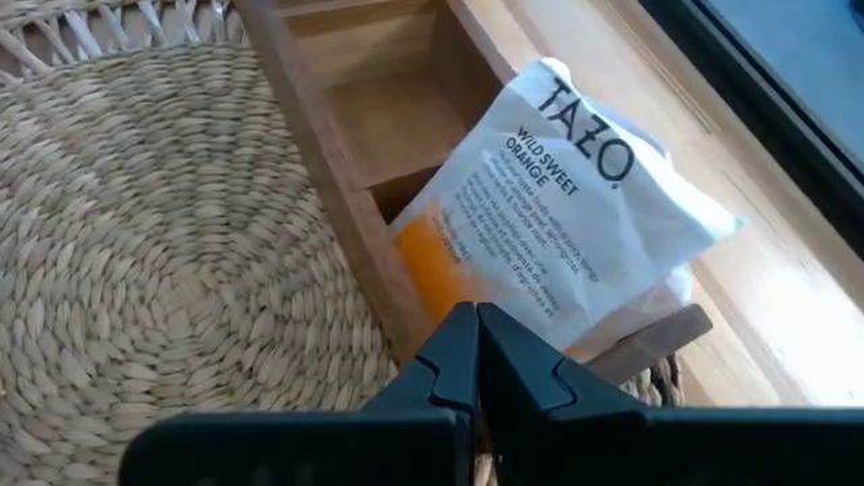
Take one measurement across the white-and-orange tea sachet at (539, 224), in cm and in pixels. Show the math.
Real span ~ 6.9 cm
Edge pixels: (453, 152), (654, 320)
Span in the image = sqrt((654 - 453)**2 + (320 - 152)**2) = 262 px
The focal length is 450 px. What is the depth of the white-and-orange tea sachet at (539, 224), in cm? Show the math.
Depth = focal length * real span / span in the image = 450 * 6.9 / 262 = 11.9 cm
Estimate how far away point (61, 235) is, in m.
0.157
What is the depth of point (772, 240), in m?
0.217
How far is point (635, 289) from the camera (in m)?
0.094
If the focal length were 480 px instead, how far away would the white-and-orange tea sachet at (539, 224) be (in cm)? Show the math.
Depth = focal length * real span / span in the image = 480 * 6.9 / 262 = 12.6 cm
